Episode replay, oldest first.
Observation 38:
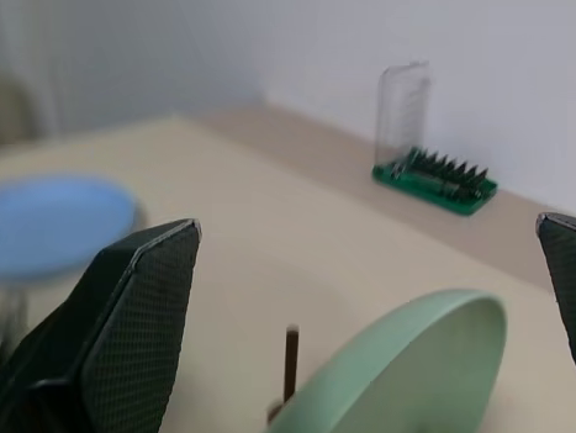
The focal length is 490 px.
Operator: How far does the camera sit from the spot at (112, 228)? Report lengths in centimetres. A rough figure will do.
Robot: 55 centimetres
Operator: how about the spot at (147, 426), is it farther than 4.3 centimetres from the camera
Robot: yes
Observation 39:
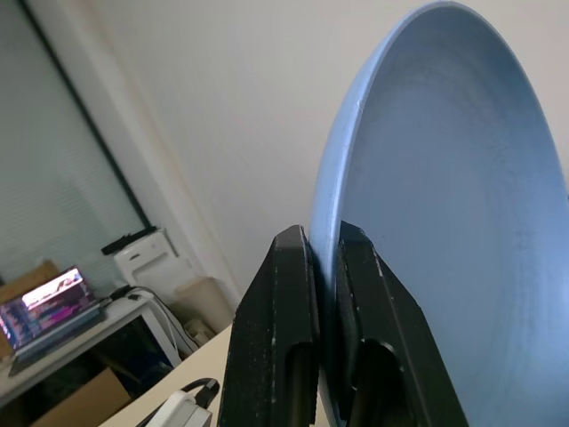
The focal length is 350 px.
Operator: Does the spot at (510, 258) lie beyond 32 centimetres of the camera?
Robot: no
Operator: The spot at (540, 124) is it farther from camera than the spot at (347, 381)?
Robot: yes
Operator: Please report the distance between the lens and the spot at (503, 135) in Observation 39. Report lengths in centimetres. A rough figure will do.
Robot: 18 centimetres
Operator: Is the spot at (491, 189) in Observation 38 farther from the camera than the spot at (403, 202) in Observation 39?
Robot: yes
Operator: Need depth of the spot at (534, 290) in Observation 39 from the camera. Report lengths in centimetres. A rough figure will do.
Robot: 19 centimetres
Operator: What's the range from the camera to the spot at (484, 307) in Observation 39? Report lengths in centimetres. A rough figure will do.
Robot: 17 centimetres
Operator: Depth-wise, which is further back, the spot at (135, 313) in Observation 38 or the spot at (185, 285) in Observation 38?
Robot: the spot at (185, 285) in Observation 38
